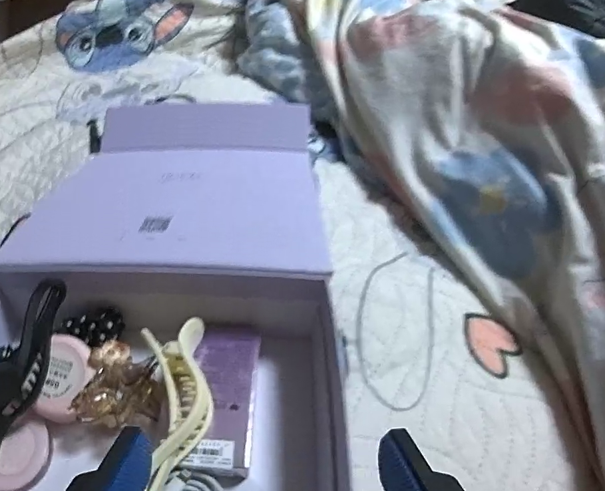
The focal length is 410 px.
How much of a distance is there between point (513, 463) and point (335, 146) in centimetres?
39.8

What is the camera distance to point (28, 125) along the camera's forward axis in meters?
0.425

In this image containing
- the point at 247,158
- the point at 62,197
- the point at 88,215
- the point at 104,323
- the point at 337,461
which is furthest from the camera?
the point at 247,158

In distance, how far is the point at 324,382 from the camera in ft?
0.687

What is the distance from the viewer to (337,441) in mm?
169

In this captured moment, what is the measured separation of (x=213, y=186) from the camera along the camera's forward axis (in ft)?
1.046

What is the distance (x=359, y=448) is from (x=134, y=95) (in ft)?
1.675

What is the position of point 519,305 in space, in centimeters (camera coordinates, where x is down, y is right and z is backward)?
(4.2, 18.0, -30.3)

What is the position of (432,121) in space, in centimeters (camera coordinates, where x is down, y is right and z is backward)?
(-13.4, 13.6, -40.4)

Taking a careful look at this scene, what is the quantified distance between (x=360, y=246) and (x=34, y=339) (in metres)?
0.261

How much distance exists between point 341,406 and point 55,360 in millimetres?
156

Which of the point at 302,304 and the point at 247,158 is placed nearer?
the point at 302,304

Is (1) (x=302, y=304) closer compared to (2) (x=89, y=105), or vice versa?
(1) (x=302, y=304)

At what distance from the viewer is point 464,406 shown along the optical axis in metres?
0.239

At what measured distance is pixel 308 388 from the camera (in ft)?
0.764

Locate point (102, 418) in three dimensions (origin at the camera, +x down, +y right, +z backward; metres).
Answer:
(0.089, -0.107, -0.185)

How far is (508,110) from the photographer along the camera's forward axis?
353 millimetres

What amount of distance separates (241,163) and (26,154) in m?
0.255

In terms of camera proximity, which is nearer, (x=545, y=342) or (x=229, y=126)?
(x=545, y=342)

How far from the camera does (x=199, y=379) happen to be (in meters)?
0.188

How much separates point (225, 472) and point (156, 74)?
1.921 feet

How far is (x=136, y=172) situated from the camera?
343 millimetres

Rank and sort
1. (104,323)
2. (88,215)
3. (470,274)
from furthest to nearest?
(470,274) → (88,215) → (104,323)
